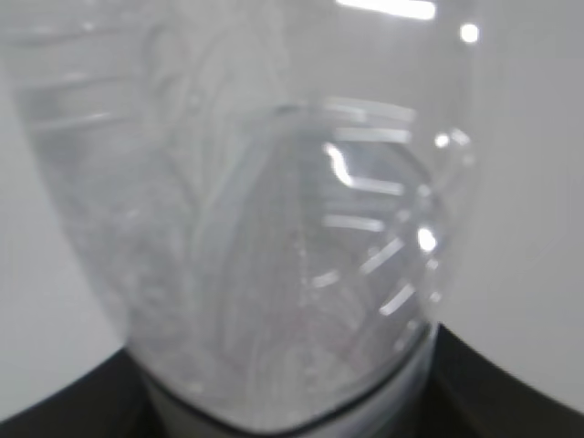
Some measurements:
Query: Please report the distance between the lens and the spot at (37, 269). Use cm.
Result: 33.8cm.
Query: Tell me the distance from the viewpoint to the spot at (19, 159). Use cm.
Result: 32.4cm.
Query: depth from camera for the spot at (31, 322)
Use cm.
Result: 32.9cm.
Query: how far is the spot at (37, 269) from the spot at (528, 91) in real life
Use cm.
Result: 39.3cm.
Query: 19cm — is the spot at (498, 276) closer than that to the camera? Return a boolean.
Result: False
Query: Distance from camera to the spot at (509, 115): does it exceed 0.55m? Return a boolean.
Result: False
